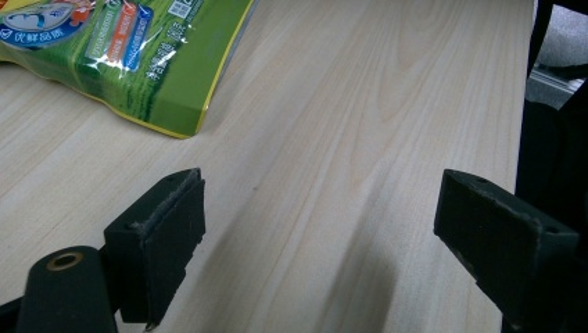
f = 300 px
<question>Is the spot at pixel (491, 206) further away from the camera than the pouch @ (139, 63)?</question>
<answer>no</answer>
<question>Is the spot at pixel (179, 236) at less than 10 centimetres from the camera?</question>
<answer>yes</answer>
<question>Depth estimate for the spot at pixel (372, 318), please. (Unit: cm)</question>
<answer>10.6 centimetres or so.</answer>
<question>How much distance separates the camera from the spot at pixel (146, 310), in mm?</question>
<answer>Somewhere near 64 millimetres.</answer>
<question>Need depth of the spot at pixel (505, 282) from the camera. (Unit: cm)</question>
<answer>6.6 centimetres from the camera.</answer>
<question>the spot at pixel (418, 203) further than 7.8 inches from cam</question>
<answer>no</answer>
